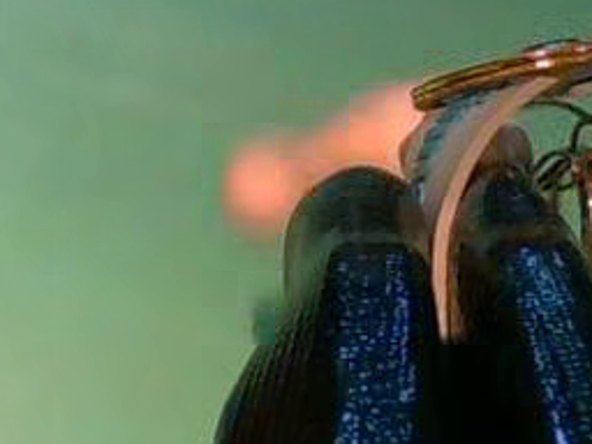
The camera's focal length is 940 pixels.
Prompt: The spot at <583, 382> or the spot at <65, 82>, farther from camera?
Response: The spot at <65, 82>.

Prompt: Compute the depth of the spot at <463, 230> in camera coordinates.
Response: Around 8.3 cm.

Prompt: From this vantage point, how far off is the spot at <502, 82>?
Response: Around 9.8 cm.

